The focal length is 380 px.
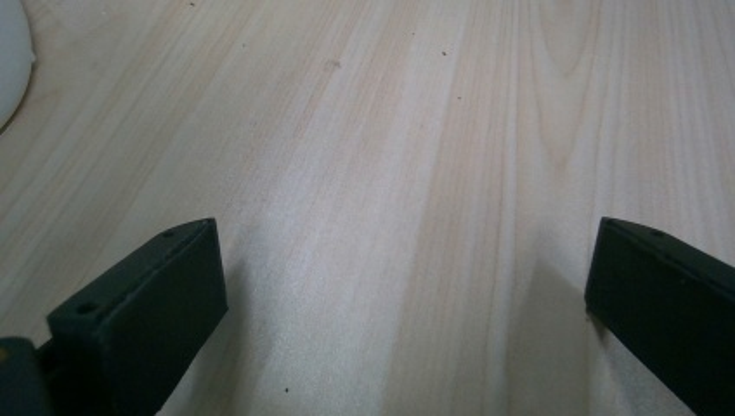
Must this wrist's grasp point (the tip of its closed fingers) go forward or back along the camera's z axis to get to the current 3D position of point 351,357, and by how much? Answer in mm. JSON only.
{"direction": "back", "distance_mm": 23}

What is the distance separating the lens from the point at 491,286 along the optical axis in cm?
9.8

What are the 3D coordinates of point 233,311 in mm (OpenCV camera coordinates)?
(-34, 26, 95)

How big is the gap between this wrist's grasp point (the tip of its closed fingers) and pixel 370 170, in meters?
0.021

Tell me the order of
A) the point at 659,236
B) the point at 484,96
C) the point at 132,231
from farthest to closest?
1. the point at 484,96
2. the point at 132,231
3. the point at 659,236

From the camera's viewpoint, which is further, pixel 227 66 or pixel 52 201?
pixel 227 66

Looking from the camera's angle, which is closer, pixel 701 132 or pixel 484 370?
pixel 484 370

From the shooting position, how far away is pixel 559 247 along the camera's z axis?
0.103 meters

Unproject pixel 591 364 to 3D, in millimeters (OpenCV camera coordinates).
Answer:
(54, 38, 90)

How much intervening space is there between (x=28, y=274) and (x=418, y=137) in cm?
11.5

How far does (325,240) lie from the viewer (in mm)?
104

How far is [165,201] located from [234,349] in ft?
0.158

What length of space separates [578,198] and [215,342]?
0.107 m

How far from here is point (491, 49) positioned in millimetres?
138

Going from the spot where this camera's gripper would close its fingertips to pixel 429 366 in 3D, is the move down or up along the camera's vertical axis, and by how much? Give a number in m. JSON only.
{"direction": "down", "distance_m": 0.030}

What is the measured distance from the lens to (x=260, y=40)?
0.458 ft

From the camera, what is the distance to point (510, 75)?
0.133 m

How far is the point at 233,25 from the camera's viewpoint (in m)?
0.143

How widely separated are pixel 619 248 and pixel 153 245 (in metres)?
0.091

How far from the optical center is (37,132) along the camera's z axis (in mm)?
119

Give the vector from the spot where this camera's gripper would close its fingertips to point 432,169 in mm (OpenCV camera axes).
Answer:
(10, -19, 1)

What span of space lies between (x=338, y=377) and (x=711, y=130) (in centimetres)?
14.0

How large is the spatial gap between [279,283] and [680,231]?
113 millimetres

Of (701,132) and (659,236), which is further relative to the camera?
(701,132)

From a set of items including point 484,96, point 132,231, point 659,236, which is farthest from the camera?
point 484,96

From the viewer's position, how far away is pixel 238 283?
9.8 centimetres

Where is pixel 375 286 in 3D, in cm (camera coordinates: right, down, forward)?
(0.2, 2.0, 9.8)
